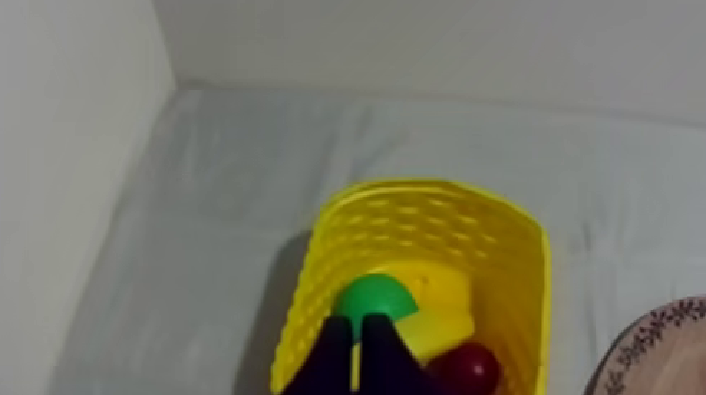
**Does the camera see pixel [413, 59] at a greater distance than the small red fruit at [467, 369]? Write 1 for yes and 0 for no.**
1

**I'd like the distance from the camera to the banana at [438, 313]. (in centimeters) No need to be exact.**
Roughly 47 cm

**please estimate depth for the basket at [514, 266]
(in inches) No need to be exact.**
Roughly 18 in

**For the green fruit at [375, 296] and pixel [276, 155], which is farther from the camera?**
Pixel [276, 155]

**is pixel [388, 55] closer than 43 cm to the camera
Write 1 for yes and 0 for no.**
0

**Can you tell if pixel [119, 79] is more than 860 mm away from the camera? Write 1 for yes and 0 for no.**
0

